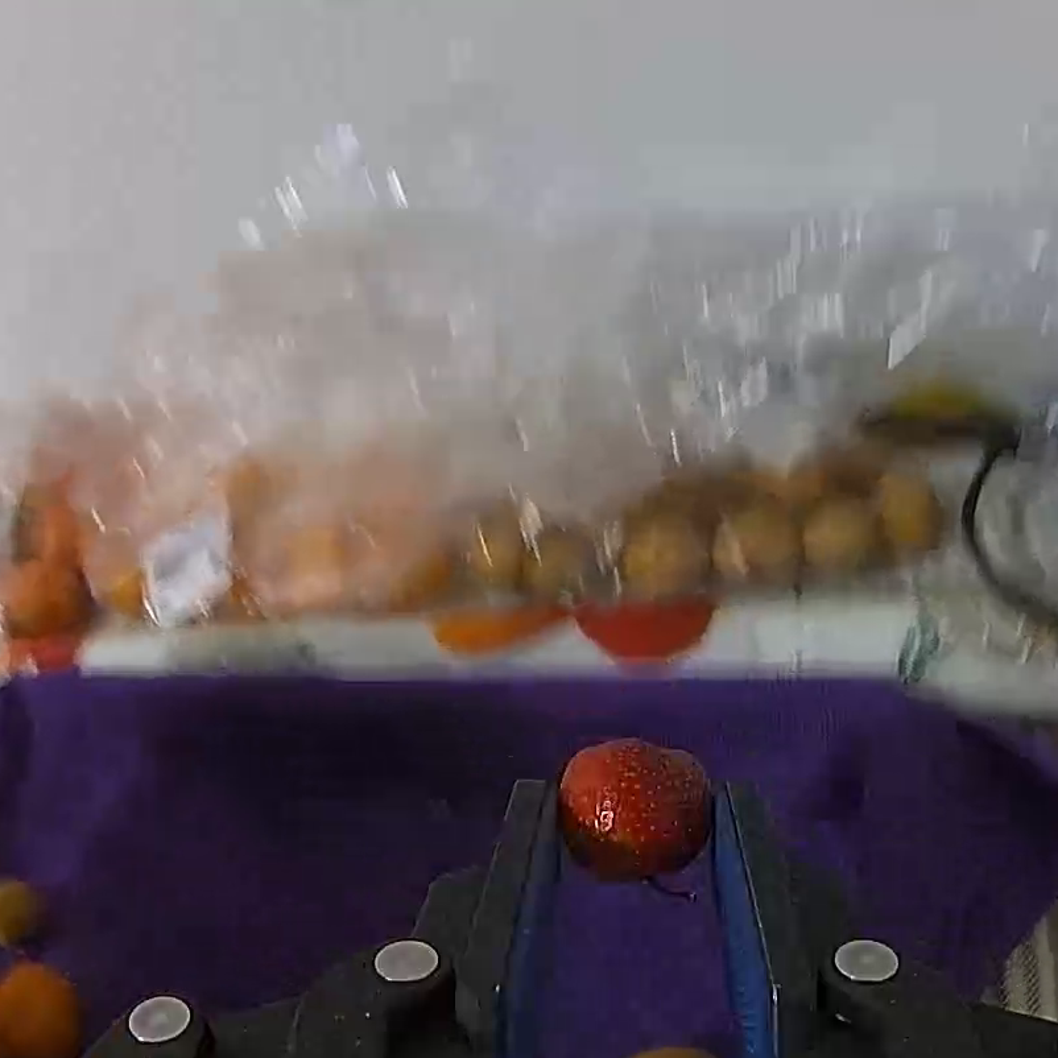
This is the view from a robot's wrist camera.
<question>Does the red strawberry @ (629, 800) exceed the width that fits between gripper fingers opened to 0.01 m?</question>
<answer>yes</answer>
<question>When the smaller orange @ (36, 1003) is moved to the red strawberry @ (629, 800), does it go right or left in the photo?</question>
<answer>right</answer>
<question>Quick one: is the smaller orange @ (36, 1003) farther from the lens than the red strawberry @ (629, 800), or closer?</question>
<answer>farther</answer>
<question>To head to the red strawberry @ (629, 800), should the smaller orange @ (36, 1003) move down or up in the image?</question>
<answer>up</answer>
